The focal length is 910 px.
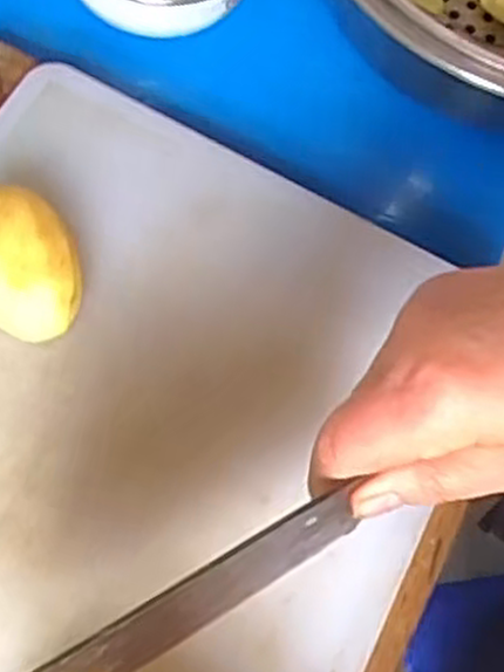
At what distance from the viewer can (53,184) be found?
1.645 ft

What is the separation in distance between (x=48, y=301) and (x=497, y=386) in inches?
9.27

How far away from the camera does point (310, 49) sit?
600 mm

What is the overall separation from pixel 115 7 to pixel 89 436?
0.29m

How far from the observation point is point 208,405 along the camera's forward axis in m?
0.47

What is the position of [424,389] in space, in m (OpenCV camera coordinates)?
(0.053, 0.016, 0.285)

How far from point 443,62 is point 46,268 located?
249mm

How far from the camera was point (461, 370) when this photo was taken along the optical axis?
284 millimetres

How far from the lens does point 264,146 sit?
0.60m

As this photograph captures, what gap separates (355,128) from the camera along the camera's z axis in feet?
1.98

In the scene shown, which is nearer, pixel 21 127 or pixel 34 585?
pixel 34 585

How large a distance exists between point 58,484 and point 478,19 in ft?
1.44

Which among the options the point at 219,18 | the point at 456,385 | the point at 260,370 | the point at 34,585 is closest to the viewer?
the point at 456,385

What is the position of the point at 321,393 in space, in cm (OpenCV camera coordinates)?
(3.6, 3.0, 48.0)

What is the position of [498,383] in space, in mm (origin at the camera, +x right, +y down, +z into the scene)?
(76, 14, 284)

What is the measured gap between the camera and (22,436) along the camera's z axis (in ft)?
1.48

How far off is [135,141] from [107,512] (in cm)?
21.4

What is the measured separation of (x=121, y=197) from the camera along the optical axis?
509mm

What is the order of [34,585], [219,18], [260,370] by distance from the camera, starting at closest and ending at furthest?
[34,585] → [260,370] → [219,18]

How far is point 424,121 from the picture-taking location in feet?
1.99

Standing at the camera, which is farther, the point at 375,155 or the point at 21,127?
the point at 375,155

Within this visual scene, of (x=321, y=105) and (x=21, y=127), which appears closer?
(x=21, y=127)

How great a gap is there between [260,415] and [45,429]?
0.360 feet
